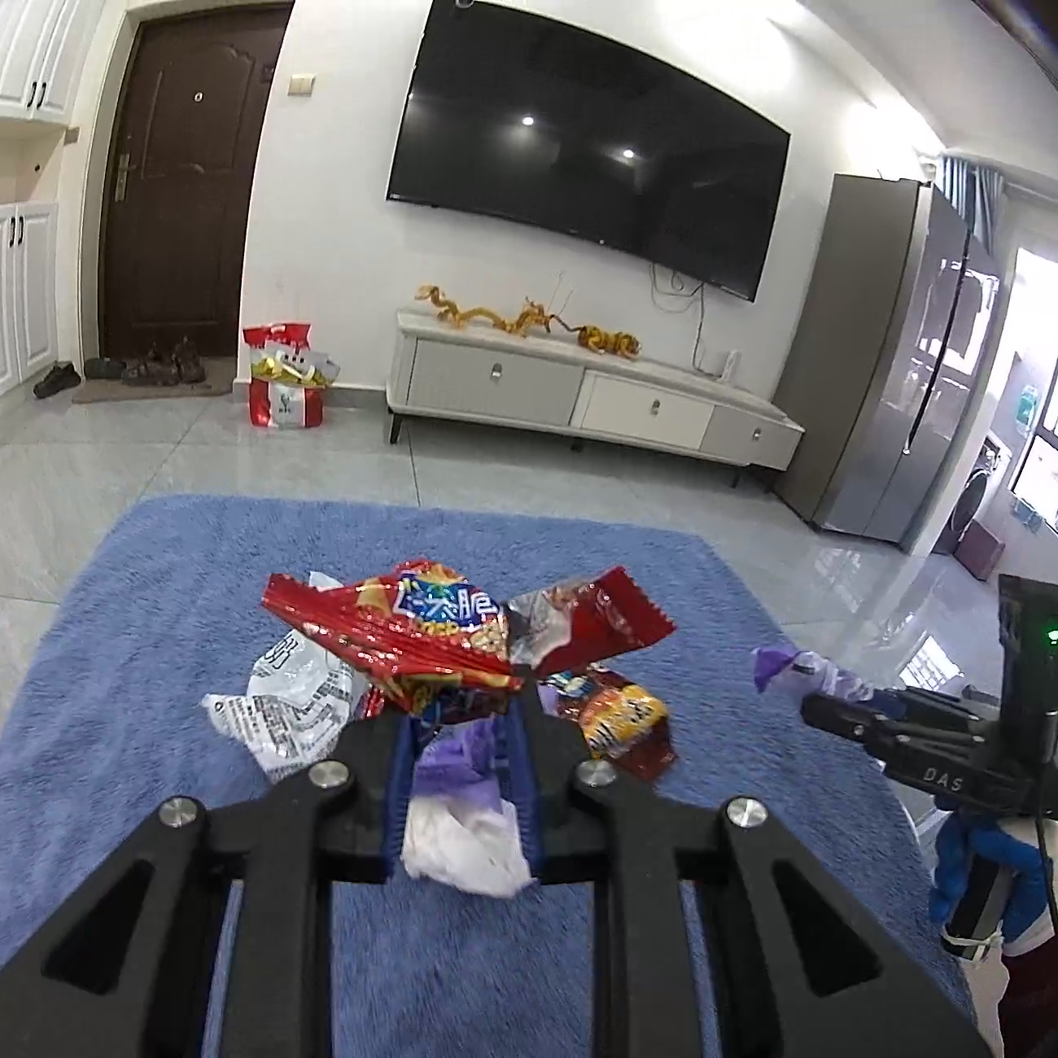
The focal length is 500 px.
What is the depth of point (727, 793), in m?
0.25
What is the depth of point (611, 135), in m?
1.28
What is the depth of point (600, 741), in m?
0.25
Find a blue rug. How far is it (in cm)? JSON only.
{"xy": [164, 622], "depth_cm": 27.8}
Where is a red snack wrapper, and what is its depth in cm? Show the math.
Pixel: (580, 622)
Edge pixels: (511, 643), (650, 601)
Size in the image = √((650 - 511)² + (643 - 601)²) = 145 px
Actual size ≈ 3.9 cm
Distance = focal length × actual size / size in the image = 500 × 3.9 / 145 = 13.4 cm
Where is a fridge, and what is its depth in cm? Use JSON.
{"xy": [856, 376], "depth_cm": 154.3}
